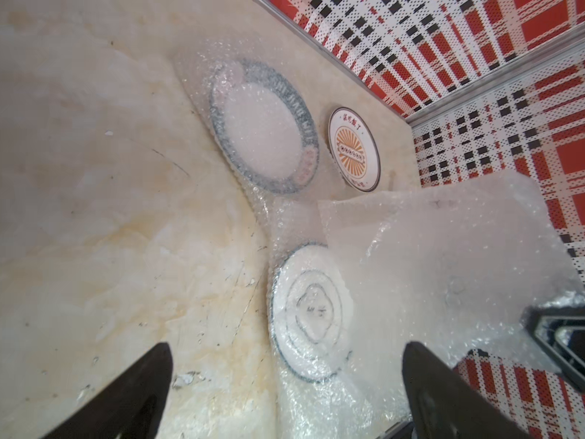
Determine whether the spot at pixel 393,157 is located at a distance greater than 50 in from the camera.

No

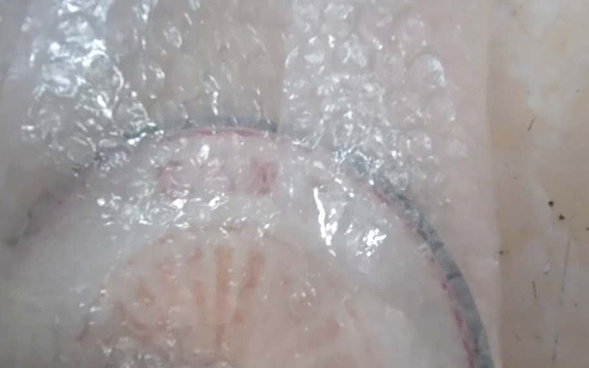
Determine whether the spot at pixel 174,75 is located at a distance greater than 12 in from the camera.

No

